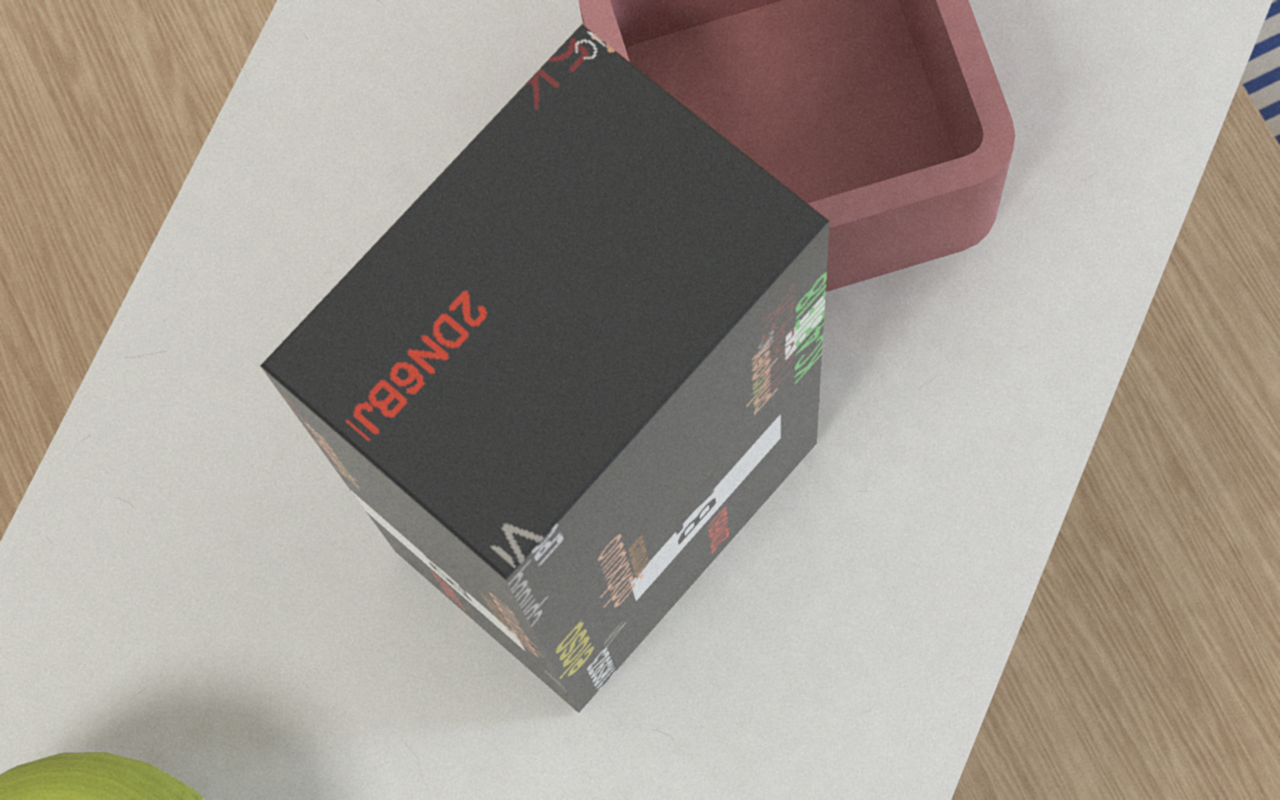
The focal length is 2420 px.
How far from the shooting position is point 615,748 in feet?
2.034

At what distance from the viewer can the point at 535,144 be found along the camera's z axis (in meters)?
0.479

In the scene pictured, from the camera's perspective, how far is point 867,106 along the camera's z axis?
66.0 centimetres

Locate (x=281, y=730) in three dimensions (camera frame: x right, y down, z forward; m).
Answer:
(-0.093, 0.085, 0.626)

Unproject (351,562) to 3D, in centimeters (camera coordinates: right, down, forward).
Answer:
(-7.6, 4.3, 63.7)

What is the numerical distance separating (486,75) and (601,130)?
200 mm

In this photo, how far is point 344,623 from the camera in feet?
2.076

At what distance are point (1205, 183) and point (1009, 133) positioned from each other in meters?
0.585

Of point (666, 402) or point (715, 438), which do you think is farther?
point (715, 438)

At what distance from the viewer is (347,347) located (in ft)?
1.543

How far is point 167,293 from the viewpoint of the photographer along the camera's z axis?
660mm

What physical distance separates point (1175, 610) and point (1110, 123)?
1.618ft

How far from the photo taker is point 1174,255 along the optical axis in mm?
1152

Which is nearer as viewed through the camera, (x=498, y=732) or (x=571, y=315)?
(x=571, y=315)

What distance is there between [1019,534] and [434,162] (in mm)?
189

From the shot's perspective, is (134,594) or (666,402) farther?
(134,594)

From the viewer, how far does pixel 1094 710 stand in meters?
1.096

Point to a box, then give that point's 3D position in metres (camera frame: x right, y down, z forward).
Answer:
[572, 364], at (-0.013, -0.007, 0.467)
